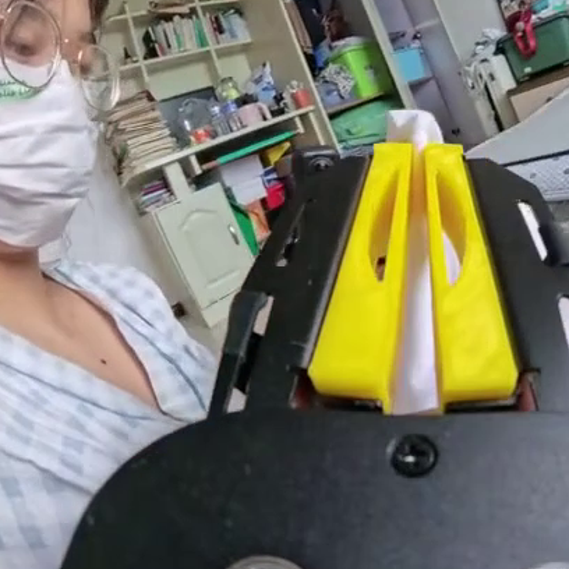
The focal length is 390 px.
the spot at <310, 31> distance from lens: 260.1 centimeters
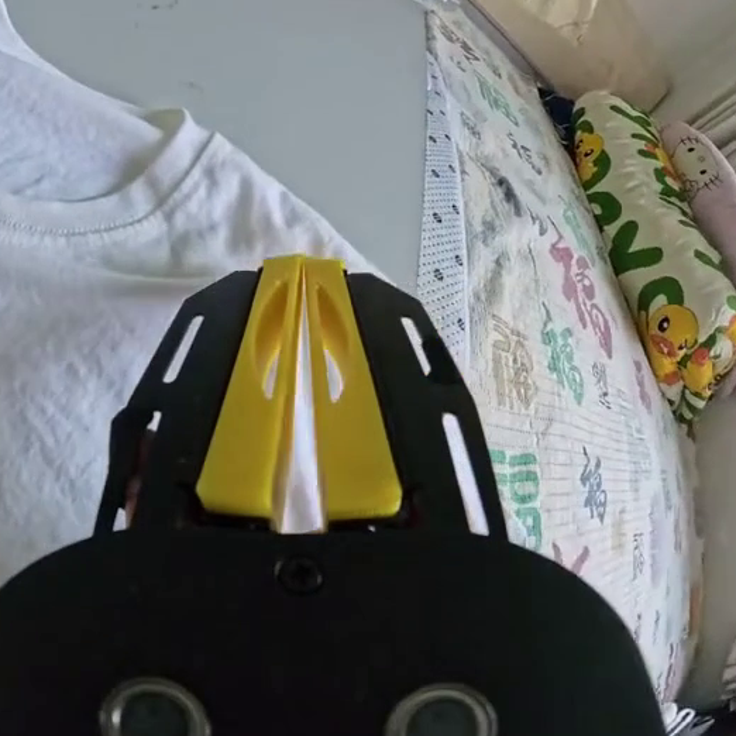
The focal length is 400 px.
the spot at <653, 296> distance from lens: 91.6 centimeters
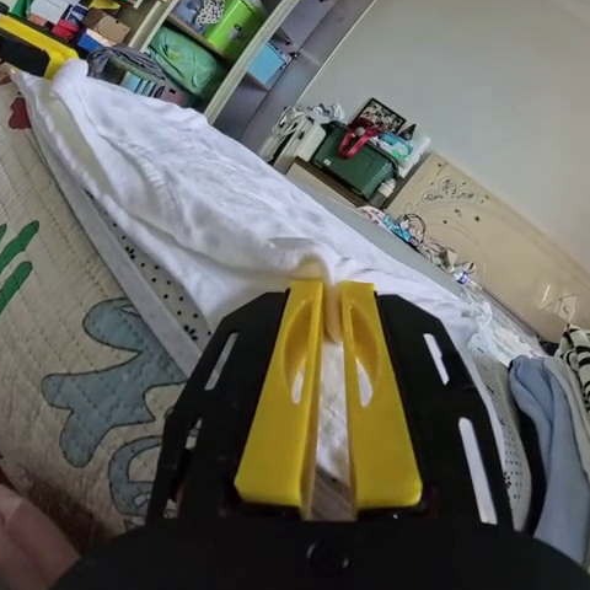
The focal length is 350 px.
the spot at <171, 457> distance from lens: 6.8 centimeters
